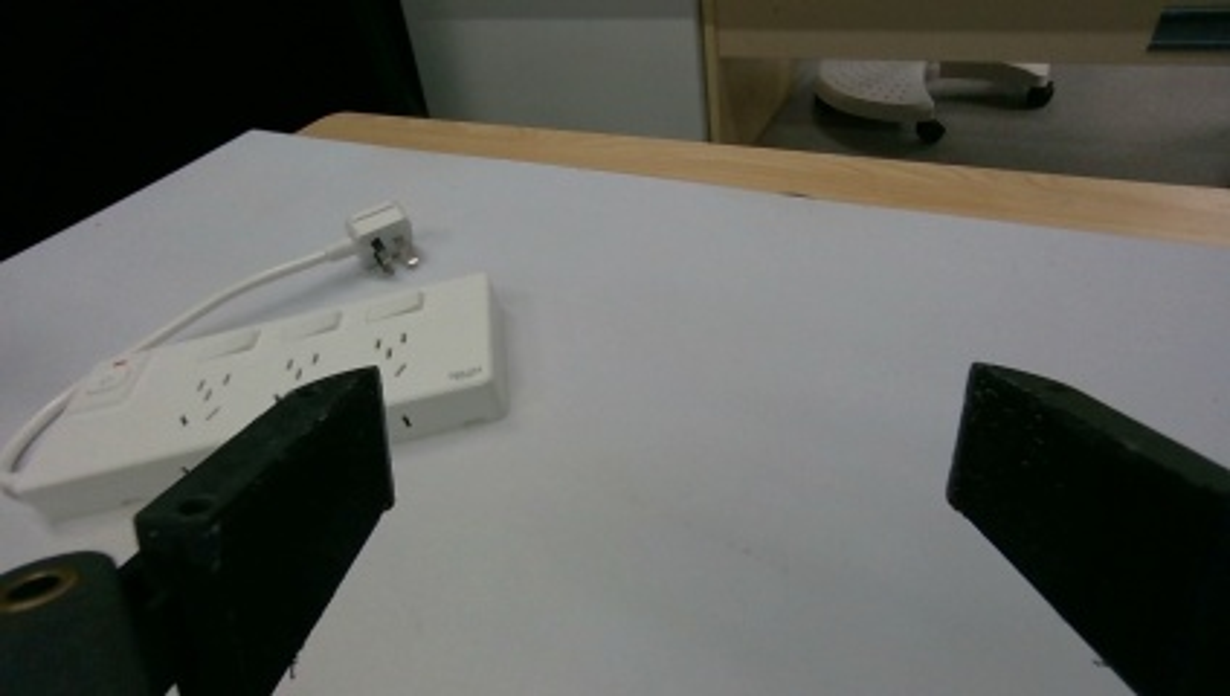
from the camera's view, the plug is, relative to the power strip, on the right.
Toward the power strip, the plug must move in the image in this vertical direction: down.
